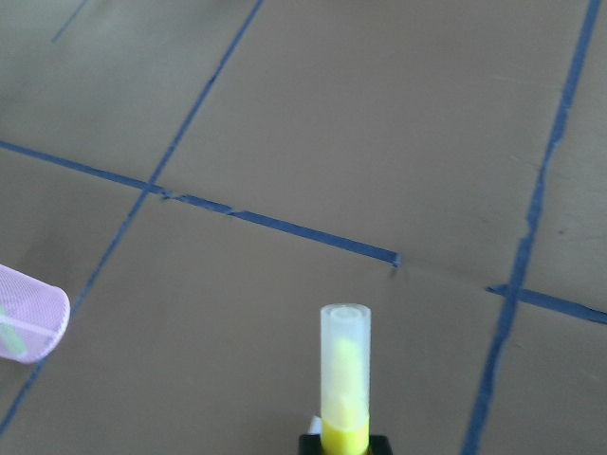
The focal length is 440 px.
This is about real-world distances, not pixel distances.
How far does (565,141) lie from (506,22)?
0.525 feet

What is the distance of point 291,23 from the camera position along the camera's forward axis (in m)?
0.567

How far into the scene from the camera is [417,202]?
0.390 m

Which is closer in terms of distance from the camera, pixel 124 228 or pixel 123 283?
pixel 123 283

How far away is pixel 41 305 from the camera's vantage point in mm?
438

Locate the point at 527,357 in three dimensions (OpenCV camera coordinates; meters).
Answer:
(0.156, 0.092, 0.306)

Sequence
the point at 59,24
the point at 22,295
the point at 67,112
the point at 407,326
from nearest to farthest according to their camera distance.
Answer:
the point at 407,326 < the point at 22,295 < the point at 67,112 < the point at 59,24

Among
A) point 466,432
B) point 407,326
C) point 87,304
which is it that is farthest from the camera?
point 87,304

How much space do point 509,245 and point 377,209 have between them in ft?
0.376

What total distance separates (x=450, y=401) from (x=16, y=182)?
61.8 cm

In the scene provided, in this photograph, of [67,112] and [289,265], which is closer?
[289,265]

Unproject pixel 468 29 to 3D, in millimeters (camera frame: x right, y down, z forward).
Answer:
(172, -207, 462)

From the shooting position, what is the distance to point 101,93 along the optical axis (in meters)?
0.643

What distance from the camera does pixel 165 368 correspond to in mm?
397

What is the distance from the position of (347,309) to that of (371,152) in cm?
31.8

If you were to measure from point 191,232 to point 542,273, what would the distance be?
327 millimetres

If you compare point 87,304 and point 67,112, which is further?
point 67,112

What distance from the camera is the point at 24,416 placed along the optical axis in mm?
424

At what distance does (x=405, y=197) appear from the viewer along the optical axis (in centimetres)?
39.6

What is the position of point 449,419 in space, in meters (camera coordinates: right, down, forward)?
(0.100, 0.135, 0.305)

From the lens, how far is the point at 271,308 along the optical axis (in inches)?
15.35

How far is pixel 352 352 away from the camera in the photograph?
5.04 inches
